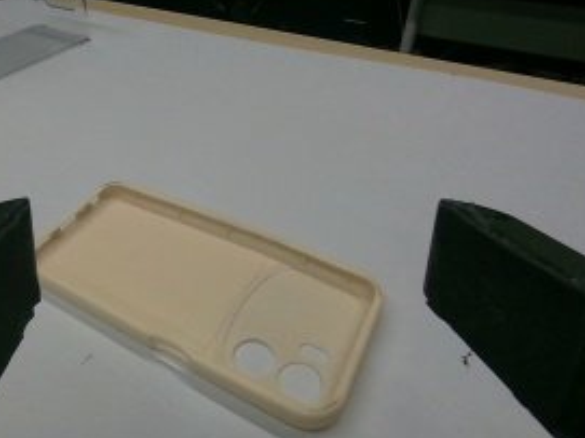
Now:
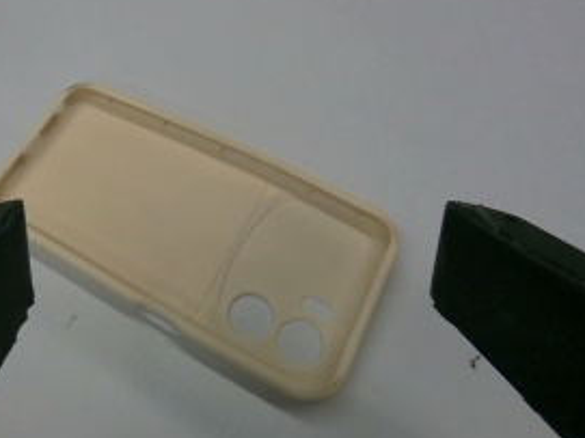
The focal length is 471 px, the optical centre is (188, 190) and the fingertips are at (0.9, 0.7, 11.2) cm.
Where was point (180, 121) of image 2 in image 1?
[194, 209]
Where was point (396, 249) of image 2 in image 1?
[380, 301]
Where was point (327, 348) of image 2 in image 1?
[325, 385]
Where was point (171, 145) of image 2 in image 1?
[186, 228]
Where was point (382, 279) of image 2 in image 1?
[371, 327]
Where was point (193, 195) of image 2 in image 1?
[204, 263]
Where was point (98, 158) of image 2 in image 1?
[123, 236]
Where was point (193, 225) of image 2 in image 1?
[203, 285]
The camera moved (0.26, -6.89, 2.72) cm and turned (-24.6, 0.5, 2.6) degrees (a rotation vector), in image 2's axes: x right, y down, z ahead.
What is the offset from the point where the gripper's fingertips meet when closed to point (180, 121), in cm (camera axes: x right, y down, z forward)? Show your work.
Same point in image 1: (194, 209)
Lens distortion: small
Corrected for the turn = (194, 209) rotated by (24.6, -0.5, -2.6) degrees = (186, -3)
Disparity in y = -3 - 121 = -124 px
Pixels from centre = -3 - 190 = -193 px
Depth = (focal length · move down - pixels from centre · move ahead) / disparity = (471 · (-6.89) - (-193) · 2.72) / (-124) = (-3245.19 - (-524.96)) / (-124) = -2720.23 / (-124) = 21.9 cm
Right of the camera = (x - centre x) · depth / focal length = (180 - 188) · 21.9 / 471 = -0.4 cm
Down from the camera = (y - centre y) · depth / focal length = (121 - 190) · 21.9 / 471 = -3.2 cm
Offset = (right, down, depth) - fingertips = (-0.4, -3.2, 21.9) - (0.9, 0.7, 11.2) = (-1.3, -3.9, 10.7) cm
Between the fingers? no
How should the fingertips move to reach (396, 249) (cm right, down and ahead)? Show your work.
Same point in image 1: (380, 301)
Lens distortion: small
Corrected for the turn = (380, 301) rotated by (24.6, -0.5, -2.6) degrees = (375, 87)
Disparity in y = 87 - 249 = -162 px
Pixels from centre = 87 - 190 = -103 px
Depth = (focal length · move down - pixels from centre · move ahead) / disparity = (471 · (-6.89) - (-103) · 2.72) / (-162) = (-3245.19 - (-280.16)) / (-162) = -2965.03 / (-162) = 18.3 cm
Right of the camera = (x - centre x) · depth / focal length = (396 - 188) · 18.3 / 471 = 8.1 cm
Down from the camera = (y - centre y) · depth / focal length = (249 - 190) · 18.3 / 471 = 2.3 cm
Offset = (right, down, depth) - fingertips = (8.1, 2.3, 18.3) - (0.9, 0.7, 11.2) = (7.2, 1.6, 7.1) cm
Between the fingers? no
